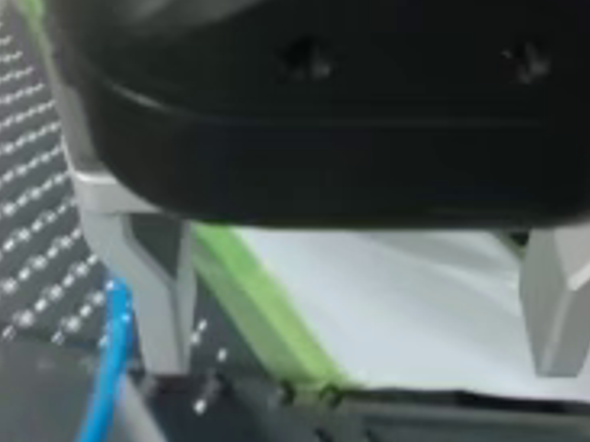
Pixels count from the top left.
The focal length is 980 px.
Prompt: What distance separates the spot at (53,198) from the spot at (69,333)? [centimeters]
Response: 11.1 cm

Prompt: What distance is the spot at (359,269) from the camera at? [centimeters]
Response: Approximately 60.8 cm.

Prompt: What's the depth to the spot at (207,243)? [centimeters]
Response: About 51.2 cm from the camera.

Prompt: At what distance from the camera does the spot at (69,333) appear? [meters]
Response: About 0.372 m.

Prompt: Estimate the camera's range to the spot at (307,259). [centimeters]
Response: The camera is 57.1 cm from the spot at (307,259).

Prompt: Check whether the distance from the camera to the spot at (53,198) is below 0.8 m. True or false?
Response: true

